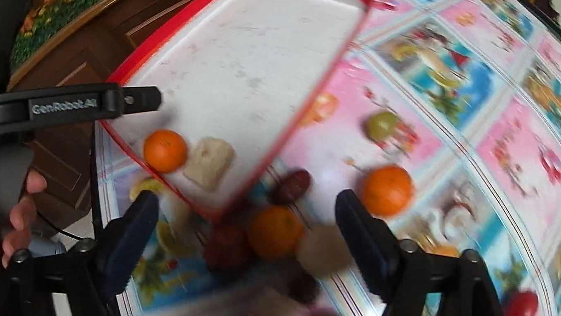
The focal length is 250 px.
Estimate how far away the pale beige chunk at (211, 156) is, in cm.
17.8
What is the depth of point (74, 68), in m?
0.766
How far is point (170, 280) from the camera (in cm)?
14.9
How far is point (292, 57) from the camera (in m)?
0.241
